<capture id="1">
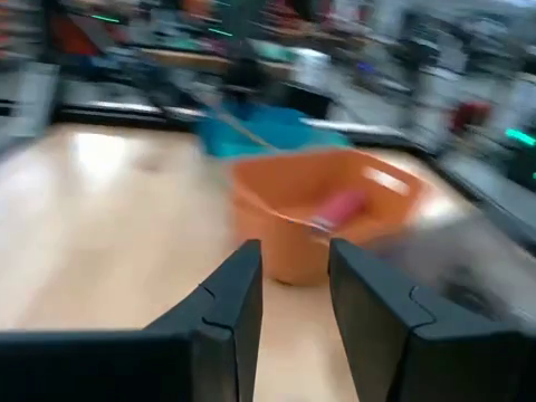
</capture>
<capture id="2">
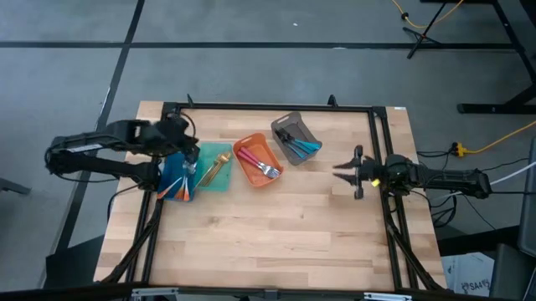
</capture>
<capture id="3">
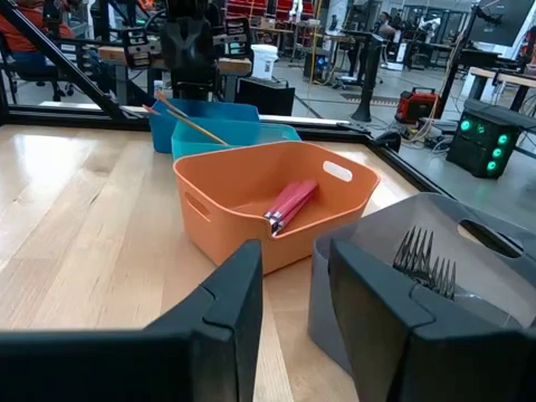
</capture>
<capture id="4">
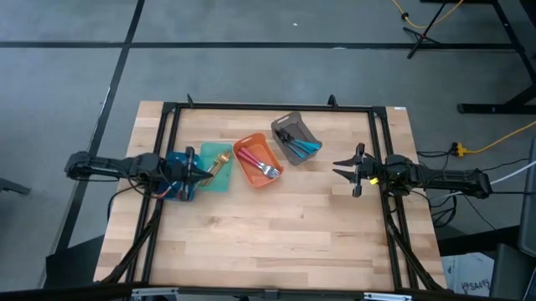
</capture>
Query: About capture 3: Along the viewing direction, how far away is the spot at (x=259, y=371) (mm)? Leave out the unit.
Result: 251
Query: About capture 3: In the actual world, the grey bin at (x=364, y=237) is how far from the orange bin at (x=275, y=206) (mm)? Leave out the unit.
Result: 131
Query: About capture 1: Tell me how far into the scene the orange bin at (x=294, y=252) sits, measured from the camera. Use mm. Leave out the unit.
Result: 322
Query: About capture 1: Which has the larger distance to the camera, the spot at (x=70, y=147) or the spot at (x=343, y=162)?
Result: spot at (x=70, y=147)
